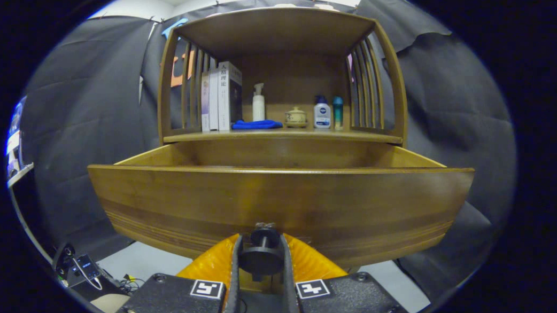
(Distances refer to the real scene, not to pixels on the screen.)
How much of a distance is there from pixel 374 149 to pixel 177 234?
0.388m

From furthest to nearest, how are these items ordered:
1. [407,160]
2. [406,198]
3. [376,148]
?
1. [376,148]
2. [407,160]
3. [406,198]

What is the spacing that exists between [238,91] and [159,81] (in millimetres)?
311

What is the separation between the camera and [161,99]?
1.041ft

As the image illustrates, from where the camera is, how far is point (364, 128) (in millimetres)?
486

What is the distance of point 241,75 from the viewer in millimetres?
597

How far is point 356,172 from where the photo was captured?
0.130m

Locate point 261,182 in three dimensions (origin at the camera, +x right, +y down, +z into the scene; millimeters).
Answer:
(-13, 23, 131)

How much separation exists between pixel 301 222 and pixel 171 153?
0.327m

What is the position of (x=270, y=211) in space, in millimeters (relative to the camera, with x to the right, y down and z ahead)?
(-6, 52, 136)

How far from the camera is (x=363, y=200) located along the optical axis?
0.134 metres

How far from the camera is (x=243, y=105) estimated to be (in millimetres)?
635

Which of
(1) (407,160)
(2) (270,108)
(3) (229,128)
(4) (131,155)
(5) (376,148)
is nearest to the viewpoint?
(1) (407,160)

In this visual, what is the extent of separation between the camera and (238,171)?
13.0 cm

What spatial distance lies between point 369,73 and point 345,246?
1.651ft

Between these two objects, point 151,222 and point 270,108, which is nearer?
point 151,222

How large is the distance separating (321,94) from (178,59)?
39.43 inches

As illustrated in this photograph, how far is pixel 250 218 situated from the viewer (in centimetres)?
13.8

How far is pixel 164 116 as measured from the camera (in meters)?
0.334

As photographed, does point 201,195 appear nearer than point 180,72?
Yes

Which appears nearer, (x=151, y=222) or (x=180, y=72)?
(x=151, y=222)

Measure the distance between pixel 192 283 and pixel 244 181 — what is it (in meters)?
0.094

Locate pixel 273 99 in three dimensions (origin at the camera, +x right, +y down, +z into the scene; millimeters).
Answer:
(-14, -251, 623)
